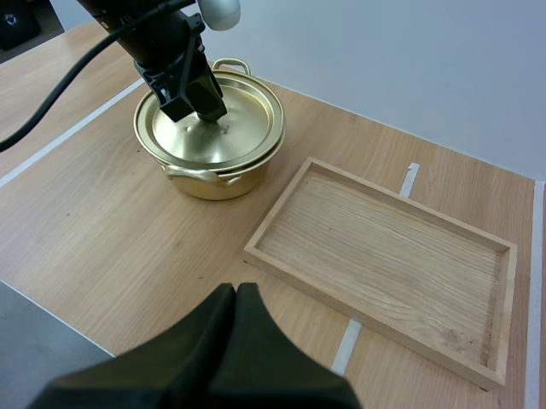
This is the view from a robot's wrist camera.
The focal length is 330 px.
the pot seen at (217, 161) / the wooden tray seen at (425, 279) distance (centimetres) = 25.4
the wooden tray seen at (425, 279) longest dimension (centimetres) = 25.8
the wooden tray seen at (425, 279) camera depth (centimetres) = 35.0
